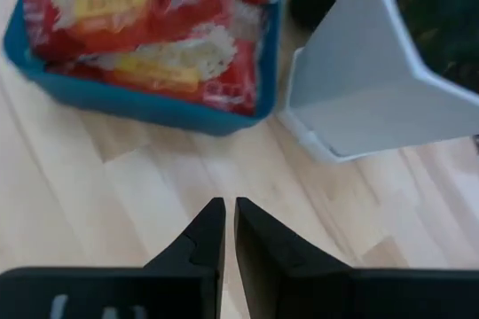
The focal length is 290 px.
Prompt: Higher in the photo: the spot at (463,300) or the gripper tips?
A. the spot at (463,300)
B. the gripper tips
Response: B

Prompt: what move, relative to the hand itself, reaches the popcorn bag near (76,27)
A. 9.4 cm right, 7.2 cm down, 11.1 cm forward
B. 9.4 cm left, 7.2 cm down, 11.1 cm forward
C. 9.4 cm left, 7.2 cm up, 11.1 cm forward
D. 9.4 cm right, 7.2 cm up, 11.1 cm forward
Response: C

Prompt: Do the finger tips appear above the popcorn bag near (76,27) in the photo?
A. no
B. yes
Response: A

